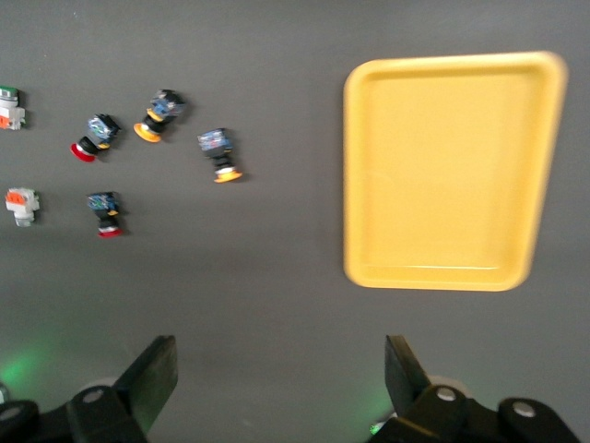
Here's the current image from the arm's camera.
1. When you look at this picture and think about how far things are from the camera, which would you say is nearer, pixel (552,249) or pixel (56,403)?
pixel (552,249)
2. Please estimate how far pixel (395,401) lies from pixel (24,418). In mm, please.
118
3. What's the distance to pixel (173,189) from the camera position in mm?
598
4. depth of pixel (24,418)
In mm, please.
96
5. Camera distance of pixel (522,17) in mm?
441
6. Which one is farther, camera-wise: pixel (395,401) or pixel (204,57)?
pixel (204,57)
